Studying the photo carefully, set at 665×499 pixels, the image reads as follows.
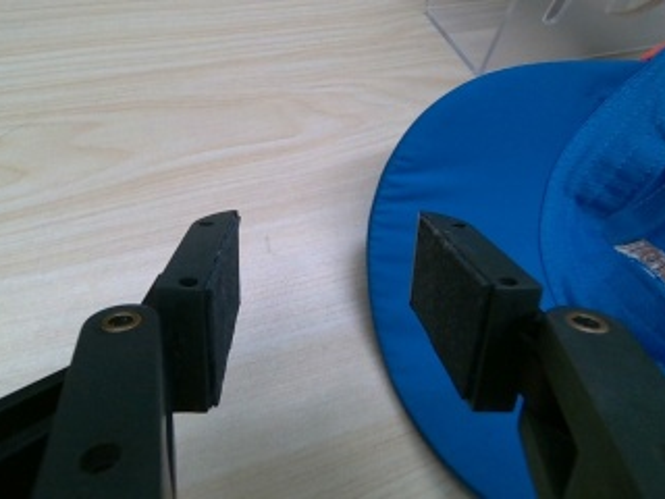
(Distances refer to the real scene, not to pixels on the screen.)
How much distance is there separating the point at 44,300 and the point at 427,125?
14.1 centimetres

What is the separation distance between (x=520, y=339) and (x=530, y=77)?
0.401ft

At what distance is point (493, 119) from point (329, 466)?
0.13 meters

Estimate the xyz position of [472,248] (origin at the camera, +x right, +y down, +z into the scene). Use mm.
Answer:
(27, 0, 90)

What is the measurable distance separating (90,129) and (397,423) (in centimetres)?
16.8

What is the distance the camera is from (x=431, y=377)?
0.466ft

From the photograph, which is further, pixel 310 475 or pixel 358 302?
pixel 358 302

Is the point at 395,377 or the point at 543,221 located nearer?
the point at 395,377

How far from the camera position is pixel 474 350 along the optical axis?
80 mm

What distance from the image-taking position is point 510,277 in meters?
0.08

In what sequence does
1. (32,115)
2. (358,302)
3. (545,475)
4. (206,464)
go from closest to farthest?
(545,475) → (206,464) → (358,302) → (32,115)

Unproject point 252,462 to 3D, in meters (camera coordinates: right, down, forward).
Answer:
(-0.022, 0.059, 0.123)

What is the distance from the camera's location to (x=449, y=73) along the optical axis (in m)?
0.24

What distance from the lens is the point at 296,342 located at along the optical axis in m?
0.15

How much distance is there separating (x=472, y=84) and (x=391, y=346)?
9.4cm

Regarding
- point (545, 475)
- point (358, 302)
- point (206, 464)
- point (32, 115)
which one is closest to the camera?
point (545, 475)

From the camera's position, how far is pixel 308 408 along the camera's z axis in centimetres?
13.4

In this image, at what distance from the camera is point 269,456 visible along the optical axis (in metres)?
0.12

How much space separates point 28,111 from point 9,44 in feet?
0.17

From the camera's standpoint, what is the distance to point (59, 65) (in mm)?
205

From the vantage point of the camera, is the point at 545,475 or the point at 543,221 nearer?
the point at 545,475

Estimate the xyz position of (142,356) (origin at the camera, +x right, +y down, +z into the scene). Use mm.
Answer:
(-28, 16, 63)

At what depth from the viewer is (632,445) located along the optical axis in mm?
51
